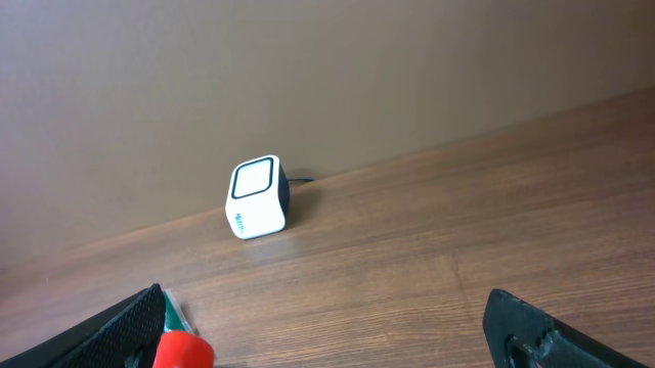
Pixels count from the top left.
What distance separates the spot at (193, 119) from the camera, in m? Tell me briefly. From the viewpoint of this photo, the spot at (193, 119) is 0.606 metres away.
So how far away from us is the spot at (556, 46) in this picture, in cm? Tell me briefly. Looking through the camera, the spot at (556, 46) is about 52.3 centimetres away.
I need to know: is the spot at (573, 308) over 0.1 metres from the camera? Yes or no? Yes
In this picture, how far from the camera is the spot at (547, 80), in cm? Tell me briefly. The depth of the spot at (547, 80) is 54.7 centimetres.
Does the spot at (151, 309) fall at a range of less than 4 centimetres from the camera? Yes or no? No
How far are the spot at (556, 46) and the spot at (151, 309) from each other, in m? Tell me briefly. Taking depth into account, the spot at (556, 46) and the spot at (151, 309) are 0.651 metres apart.
